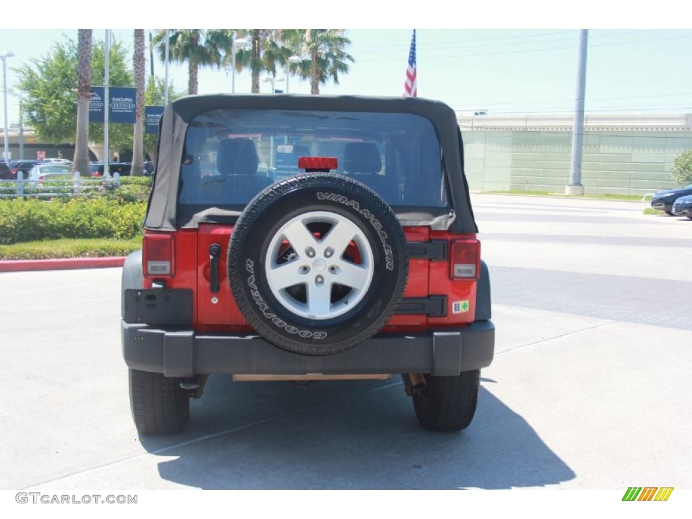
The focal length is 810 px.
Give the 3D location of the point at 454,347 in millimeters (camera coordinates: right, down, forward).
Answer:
(584, 471, 4371)

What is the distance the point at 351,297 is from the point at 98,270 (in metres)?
9.23

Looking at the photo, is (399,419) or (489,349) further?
(399,419)

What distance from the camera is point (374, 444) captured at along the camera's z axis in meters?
4.92

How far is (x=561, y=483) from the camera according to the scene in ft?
14.4

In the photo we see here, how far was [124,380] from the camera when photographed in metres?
6.28

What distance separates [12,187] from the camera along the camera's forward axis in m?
19.5

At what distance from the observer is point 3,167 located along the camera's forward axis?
130ft

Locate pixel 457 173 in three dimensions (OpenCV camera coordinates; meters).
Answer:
(0.64, -0.49, 4.63)

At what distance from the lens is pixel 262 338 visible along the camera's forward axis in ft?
13.9

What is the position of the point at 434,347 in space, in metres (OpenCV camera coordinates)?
(0.47, 0.47, 4.36)

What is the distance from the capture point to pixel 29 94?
46.0 metres

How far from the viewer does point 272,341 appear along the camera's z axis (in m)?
4.07

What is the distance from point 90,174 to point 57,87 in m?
20.6

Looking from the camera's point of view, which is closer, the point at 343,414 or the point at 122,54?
the point at 343,414

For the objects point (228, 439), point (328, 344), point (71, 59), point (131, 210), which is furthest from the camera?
point (71, 59)

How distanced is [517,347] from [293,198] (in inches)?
173

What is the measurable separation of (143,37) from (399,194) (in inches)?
1168

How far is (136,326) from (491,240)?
1413cm

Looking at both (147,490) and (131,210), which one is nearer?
(147,490)

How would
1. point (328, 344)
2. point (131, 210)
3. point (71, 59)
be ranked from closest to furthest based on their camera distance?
1. point (328, 344)
2. point (131, 210)
3. point (71, 59)

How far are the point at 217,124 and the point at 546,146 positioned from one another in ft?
173

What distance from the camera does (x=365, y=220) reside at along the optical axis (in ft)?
13.2
